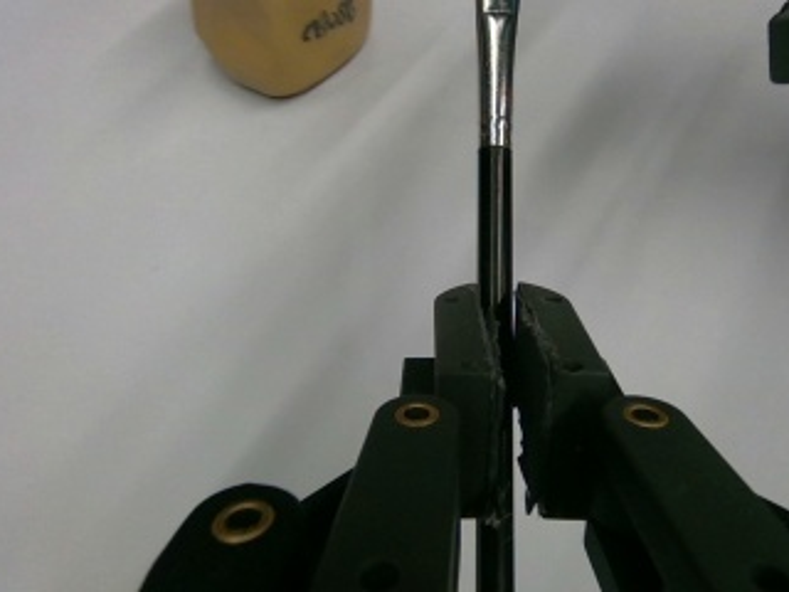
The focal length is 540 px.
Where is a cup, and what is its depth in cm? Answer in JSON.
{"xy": [282, 43], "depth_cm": 23.1}
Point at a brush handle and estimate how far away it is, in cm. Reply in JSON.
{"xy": [494, 223], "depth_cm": 9.6}
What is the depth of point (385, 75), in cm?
27.1
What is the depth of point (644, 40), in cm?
29.3
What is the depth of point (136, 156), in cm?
24.2
